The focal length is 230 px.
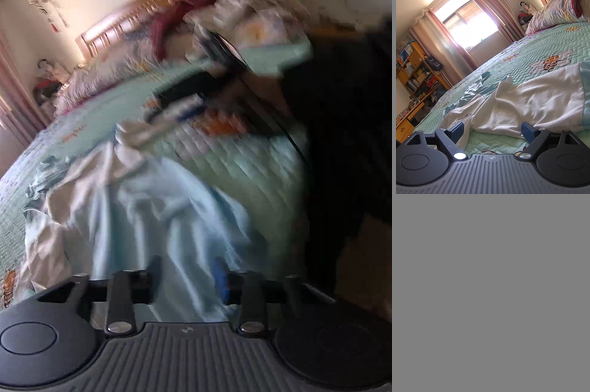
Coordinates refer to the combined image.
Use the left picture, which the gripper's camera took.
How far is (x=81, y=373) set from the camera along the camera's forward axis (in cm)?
3.9

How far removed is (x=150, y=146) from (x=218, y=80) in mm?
174

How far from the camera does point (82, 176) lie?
0.397 meters

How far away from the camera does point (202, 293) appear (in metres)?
0.174

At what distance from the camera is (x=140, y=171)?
33.4cm

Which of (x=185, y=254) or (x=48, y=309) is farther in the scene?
(x=185, y=254)

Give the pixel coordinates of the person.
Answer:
(365, 136)

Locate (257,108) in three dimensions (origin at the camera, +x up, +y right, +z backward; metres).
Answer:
(0.128, 0.089, -0.305)

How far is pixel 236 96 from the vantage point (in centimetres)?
30.1

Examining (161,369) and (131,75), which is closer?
(161,369)

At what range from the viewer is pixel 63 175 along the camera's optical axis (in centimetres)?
50.4

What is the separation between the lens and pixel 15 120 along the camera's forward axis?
5.686ft

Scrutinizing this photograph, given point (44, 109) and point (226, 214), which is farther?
point (44, 109)

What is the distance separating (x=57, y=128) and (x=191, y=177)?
122.0cm

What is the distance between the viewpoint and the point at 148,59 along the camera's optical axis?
96.1cm

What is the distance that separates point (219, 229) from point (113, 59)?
1.318 metres

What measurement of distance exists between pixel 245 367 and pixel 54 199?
423 millimetres

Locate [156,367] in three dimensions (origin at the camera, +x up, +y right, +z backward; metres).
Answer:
(-0.044, -0.010, -0.045)
